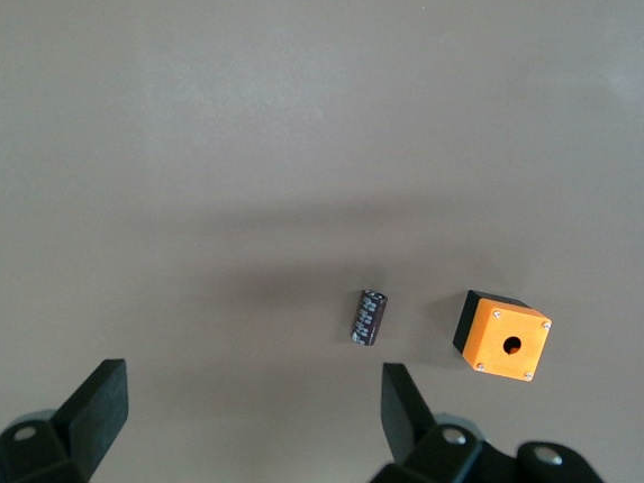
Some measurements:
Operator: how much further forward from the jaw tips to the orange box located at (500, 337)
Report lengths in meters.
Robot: 0.313 meters
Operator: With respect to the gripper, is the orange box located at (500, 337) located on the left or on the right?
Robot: right
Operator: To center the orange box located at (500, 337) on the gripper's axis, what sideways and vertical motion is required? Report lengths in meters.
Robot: 0.256 meters right, 0.116 meters down
